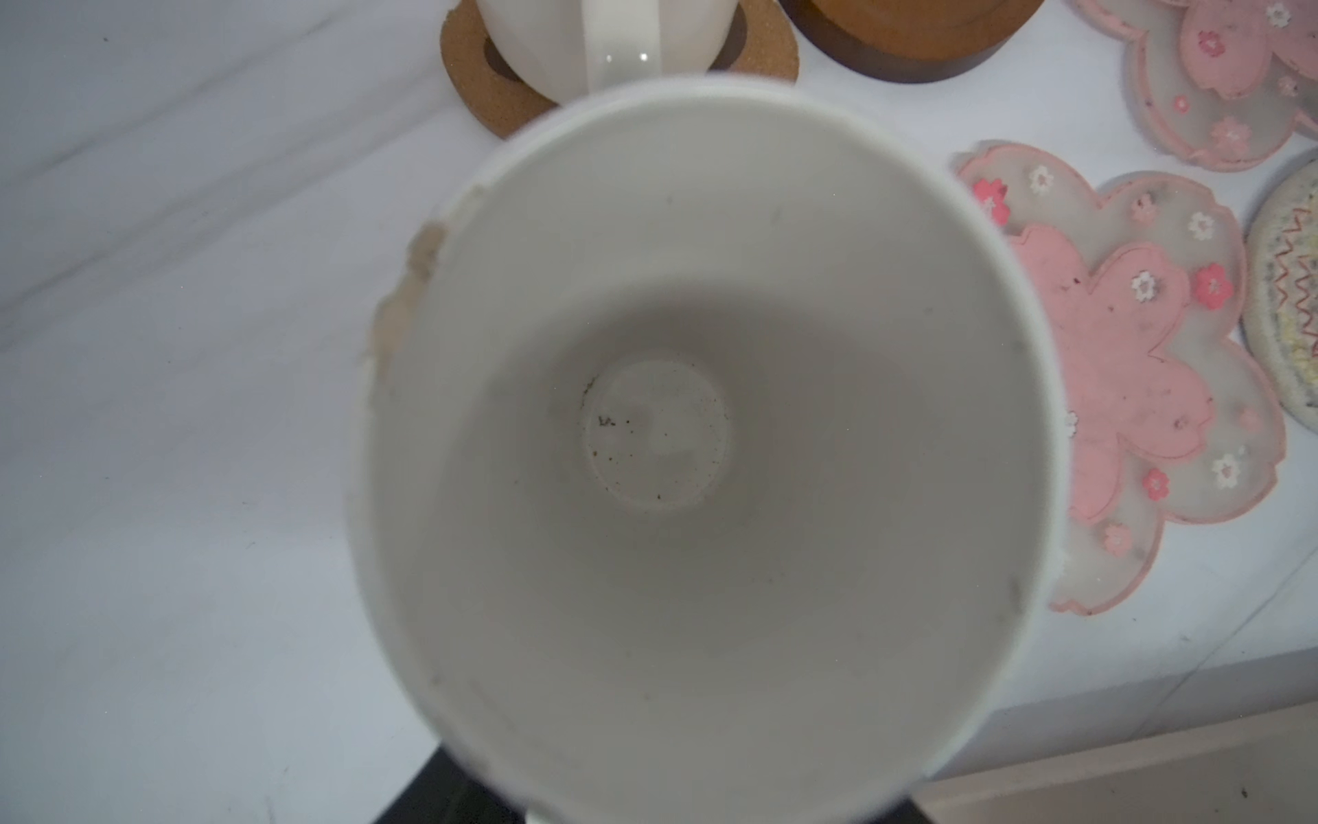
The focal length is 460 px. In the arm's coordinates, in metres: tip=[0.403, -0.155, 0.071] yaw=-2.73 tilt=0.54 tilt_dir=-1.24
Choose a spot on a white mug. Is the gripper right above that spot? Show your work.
White mug: at (678, 428)
Spot straight below the gripper: (639, 577)
Gap right in the image ≈ 0.013 m
Gap up in the image ≈ 0.047 m
Image right, in the arm's axes = (cos(yaw), sin(yaw)) = (cos(-2.73), sin(-2.73)) = (-0.916, -0.400)
Image up, in the arm's axes = (-sin(yaw), cos(yaw)) = (0.400, -0.916)
Move = gap right × image right + gap up × image up = 0.013 × (-0.916, -0.400) + 0.047 × (0.400, -0.916) = (0.007, -0.048) m
Target = tip + move = (0.403, -0.155) + (0.007, -0.048) = (0.410, -0.203) m
Length of the move = √(0.007² + (-0.048)²) = 0.049 m
Lined up (within 0.02 m)? 0.049 ≥ 0.02, so no
